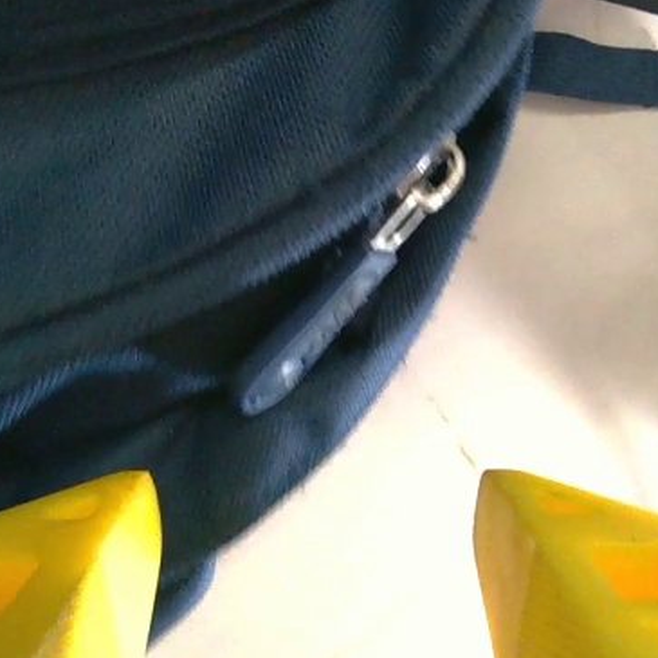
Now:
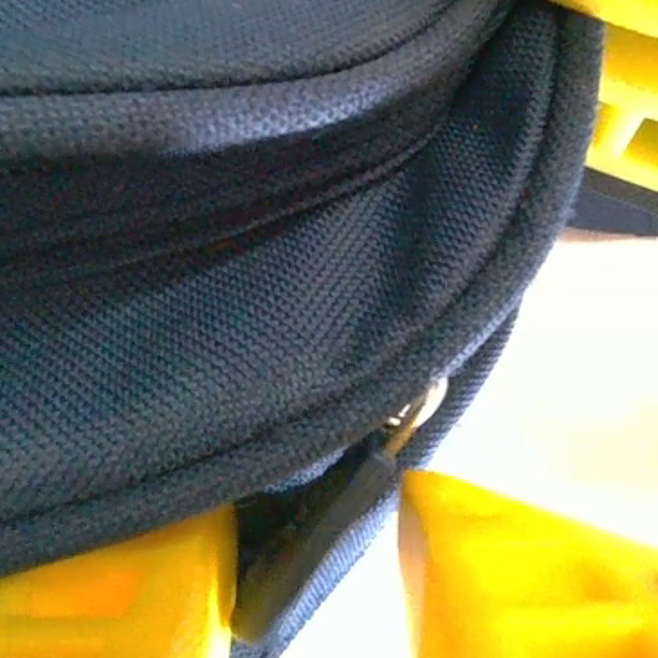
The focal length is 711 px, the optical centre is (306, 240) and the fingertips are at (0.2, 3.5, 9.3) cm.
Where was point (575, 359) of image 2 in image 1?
[574, 230]
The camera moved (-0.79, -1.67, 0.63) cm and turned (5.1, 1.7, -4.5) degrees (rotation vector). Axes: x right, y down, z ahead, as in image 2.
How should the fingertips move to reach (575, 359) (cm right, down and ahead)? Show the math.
In image 1: (574, 230)
Lens distortion: small
Corrected for the turn = (574, 230) rotated by (-5.1, -1.7, 4.5) degrees = (549, 313)
Shift in y = 313 - 359 = -46 px
Pixels from centre = 313 - 240 = 73 px
Depth = (focal length × move down - pixels from centre × move ahead) / shift = (711 × (-1.67) - 73 × 0.63) / (-46) = (-1187.37 - 45.99) / (-46) = -1233.36 / (-46) = 26.8 cm
Right of the camera = (x - centre x) × depth / focal length = (575 - 306) × 26.8 / 711 = 10.1 cm
Down from the camera = (y - centre y) × depth / focal length = (359 - 240) × 26.8 / 711 = 4.5 cm
From the fingertips = (right, down, depth) - fingertips = (10.1, 4.5, 26.8) - (0.2, 3.5, 9.3) = (9.9, 1.0, 17.5) cm
Would the fingertips close on that exact spot? no
